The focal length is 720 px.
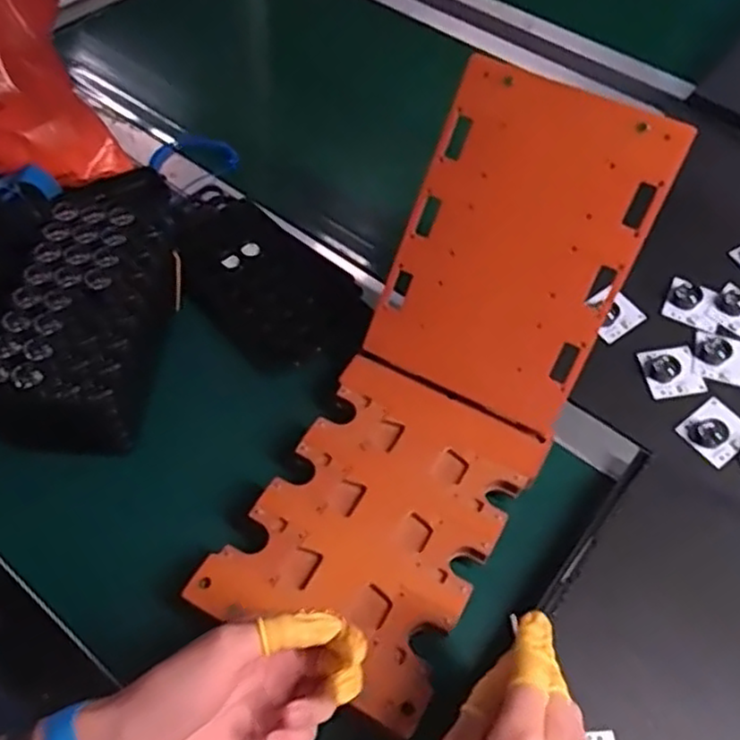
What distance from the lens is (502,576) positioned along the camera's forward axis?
51.0 centimetres

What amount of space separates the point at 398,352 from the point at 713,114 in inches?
18.34

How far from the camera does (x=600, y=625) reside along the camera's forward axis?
1.544ft

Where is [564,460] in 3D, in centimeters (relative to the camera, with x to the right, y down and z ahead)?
(15.2, 7.1, 56.1)

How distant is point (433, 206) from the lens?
1.750 ft

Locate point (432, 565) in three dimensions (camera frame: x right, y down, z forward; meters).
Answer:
(0.043, 0.134, 0.490)

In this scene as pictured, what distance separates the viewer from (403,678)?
445 mm

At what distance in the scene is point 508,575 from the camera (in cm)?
51.2

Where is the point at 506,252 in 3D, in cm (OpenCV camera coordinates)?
(10.0, -8.5, 52.3)

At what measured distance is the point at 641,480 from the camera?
20.82 inches

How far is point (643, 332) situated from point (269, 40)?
0.73 m

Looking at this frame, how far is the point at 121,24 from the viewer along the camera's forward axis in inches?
38.61

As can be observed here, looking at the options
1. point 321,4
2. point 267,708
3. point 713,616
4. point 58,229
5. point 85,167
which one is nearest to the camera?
point 267,708

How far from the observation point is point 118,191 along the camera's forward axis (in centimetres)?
69.7

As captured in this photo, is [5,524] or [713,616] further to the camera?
[5,524]

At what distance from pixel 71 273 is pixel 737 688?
1.807 feet

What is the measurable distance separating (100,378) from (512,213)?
32.0 cm

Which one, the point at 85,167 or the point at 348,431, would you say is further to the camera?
the point at 85,167

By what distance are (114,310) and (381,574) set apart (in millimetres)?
279

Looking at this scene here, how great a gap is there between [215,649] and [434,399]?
0.27 meters

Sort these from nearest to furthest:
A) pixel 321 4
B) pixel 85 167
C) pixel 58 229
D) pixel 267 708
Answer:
1. pixel 267 708
2. pixel 58 229
3. pixel 85 167
4. pixel 321 4

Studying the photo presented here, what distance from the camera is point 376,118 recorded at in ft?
3.56

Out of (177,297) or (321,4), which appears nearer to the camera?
(177,297)
